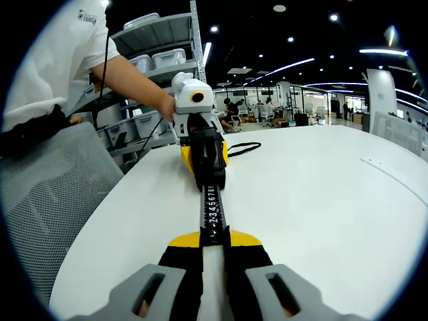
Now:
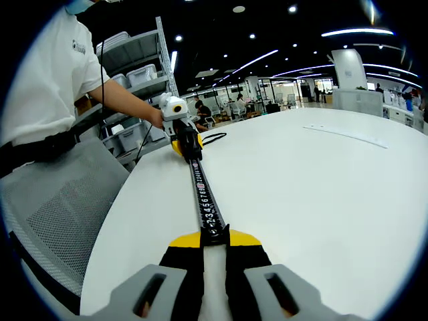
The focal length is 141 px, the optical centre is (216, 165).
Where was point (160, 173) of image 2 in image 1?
[155, 195]
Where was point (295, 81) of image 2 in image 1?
[326, 94]
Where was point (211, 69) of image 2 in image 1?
[244, 67]
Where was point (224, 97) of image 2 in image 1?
[253, 98]
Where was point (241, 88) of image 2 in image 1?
[272, 92]
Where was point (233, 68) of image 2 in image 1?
[267, 70]
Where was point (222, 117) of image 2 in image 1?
[248, 118]
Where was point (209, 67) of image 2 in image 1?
[243, 65]
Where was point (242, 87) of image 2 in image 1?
[273, 91]
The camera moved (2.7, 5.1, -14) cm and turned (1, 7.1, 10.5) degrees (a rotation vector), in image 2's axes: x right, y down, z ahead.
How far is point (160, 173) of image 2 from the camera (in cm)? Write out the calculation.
Match in image 1: (155, 195)
Lens distortion: too large to triangulate
Estimated depth ~ 33.4 cm
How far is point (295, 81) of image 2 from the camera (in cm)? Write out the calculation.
Match in image 1: (326, 94)
Lens distortion: too large to triangulate
Estimated depth ~ 491.1 cm
